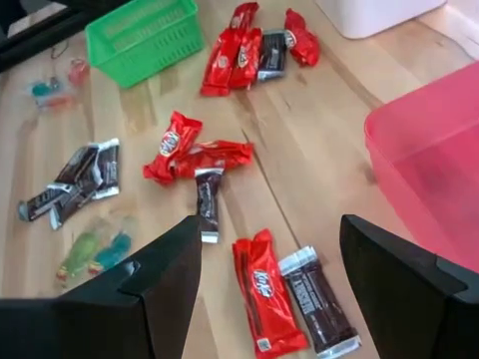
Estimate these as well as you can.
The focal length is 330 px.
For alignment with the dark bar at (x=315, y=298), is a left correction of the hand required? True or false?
false
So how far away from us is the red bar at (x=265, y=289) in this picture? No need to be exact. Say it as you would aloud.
nine inches
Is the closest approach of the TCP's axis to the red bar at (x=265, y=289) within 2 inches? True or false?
false
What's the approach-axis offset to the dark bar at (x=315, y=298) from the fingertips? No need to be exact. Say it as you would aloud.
four inches
